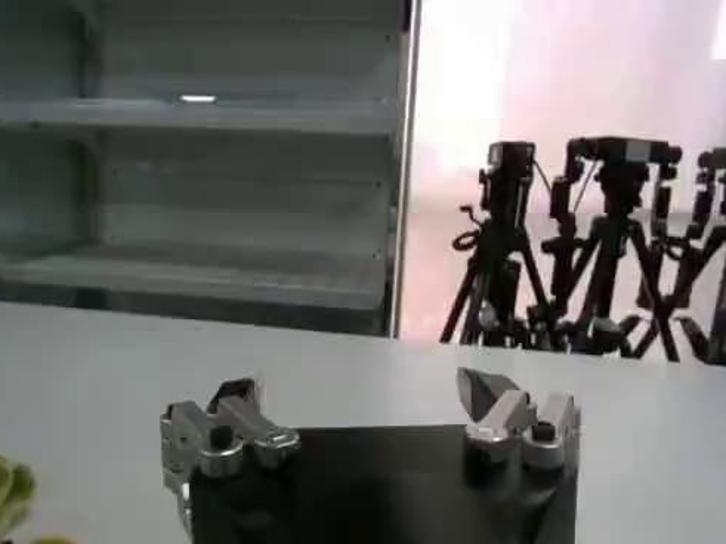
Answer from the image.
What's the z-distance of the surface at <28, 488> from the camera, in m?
0.279 m.

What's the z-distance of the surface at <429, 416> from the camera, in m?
0.406 m.

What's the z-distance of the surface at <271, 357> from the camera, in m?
0.514 m.

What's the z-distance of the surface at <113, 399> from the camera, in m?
0.403 m.

